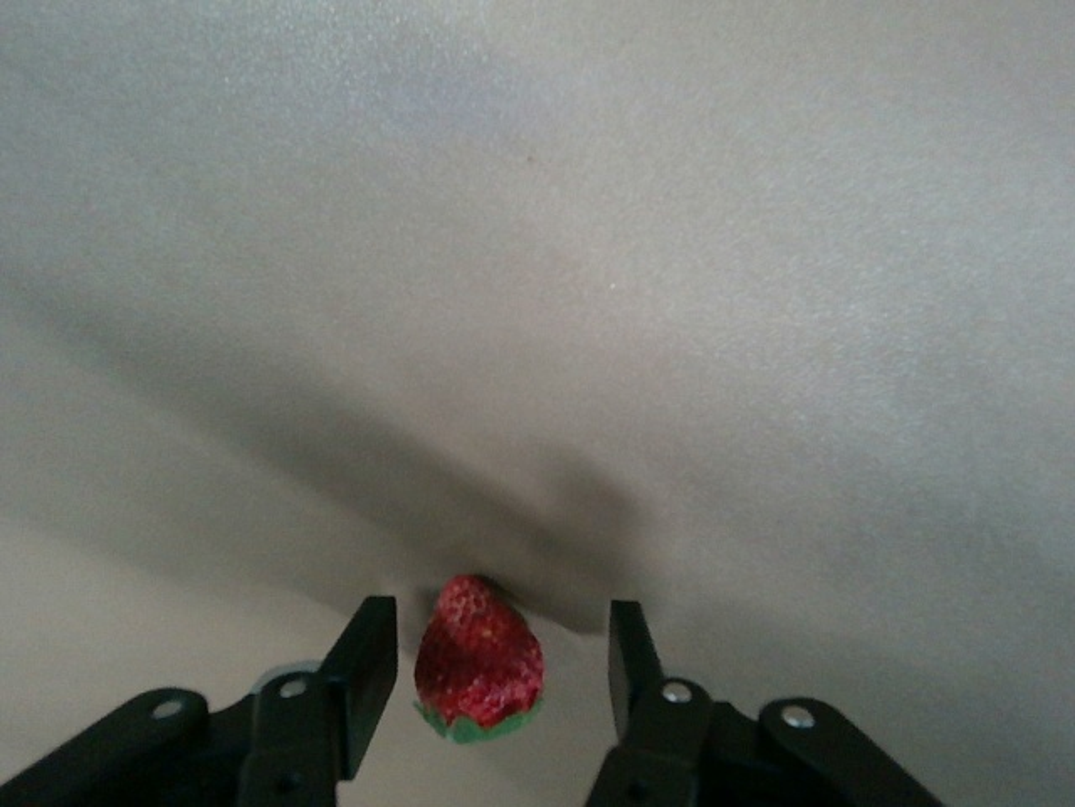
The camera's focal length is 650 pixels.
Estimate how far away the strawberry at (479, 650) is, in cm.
14.5
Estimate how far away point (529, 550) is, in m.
0.160
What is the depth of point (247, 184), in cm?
14.0
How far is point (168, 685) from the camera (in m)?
0.179
